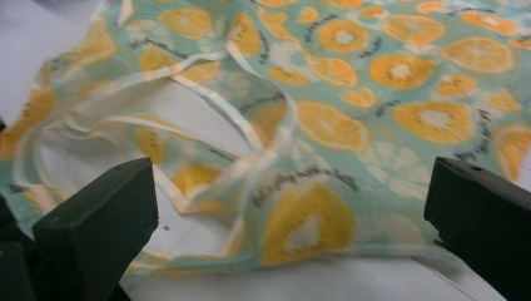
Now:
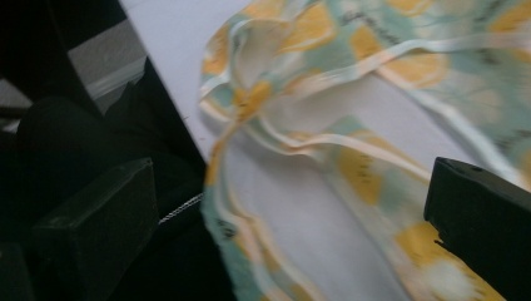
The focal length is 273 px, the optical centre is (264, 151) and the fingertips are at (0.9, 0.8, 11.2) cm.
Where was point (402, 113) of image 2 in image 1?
[188, 102]
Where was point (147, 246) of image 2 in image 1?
out of view
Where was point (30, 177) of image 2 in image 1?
out of view
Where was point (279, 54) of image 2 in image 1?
[62, 70]
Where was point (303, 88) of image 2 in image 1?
[97, 93]
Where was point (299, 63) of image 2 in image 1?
[79, 74]
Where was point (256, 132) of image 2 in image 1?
[65, 130]
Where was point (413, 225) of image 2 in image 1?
[185, 169]
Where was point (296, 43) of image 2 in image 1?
[76, 61]
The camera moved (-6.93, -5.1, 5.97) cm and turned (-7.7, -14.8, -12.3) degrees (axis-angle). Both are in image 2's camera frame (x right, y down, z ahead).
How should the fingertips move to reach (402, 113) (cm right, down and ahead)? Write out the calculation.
Same point in image 1: (188, 102)
Lens distortion: small
Without the rotation = (188, 102) rotated by (7.7, 14.8, 12.3) degrees = (275, 58)
Parallax in x = 275 − 402 = -127 px
Pixels from centre = 275 − 264 = 11 px
Depth = (focal length × move right − pixels from centre × move ahead) / parallax = (273 × (-6.93) − 11 × 5.97) / (-127) = (-1891.89 − 65.67) / (-127) = -1957.56 / (-127) = 15.4 cm
Right of the camera = (x − centre x) × depth / focal length = (402 − 264) × 15.4 / 273 = 7.8 cm
Down from the camera = (y − centre y) × depth / focal length = (113 − 151) × 15.4 / 273 = -2.1 cm
Offset = (right, down, depth) − fingertips = (7.8, -2.1, 15.4) − (0.9, 0.8, 11.2) = (6.9, -2.9, 4.2) cm
Would closing now pinch that exact spot? no
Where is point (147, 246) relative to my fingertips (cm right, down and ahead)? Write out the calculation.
Same point in image 1: out of view, so can't triangulate
Depth ≈ 15.8 cm
Right of the camera = (x − centre x) × depth / focal length = (147 − 264) × 15.8 / 273 = -6.8 cm
Down from the camera = (y − centre y) × depth / focal length = (246 − 151) × 15.8 / 273 = 5.5 cm
Offset = (right, down, depth) − fingertips = (-6.8, 5.5, 15.8) − (0.9, 0.8, 11.2) = (-7.7, 4.7, 4.6) cm
Would closing now pinch that exact spot? no
